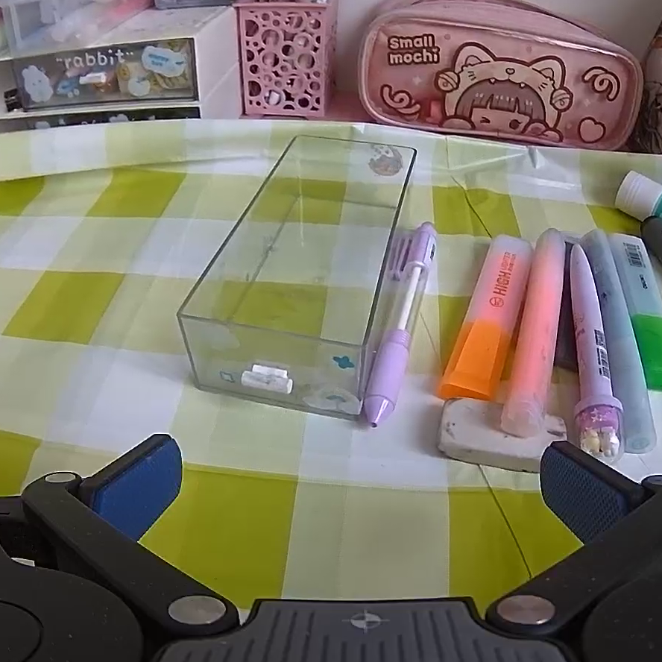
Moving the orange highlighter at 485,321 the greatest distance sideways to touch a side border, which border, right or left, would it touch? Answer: left
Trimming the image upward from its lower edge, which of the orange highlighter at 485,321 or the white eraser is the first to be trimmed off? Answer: the white eraser
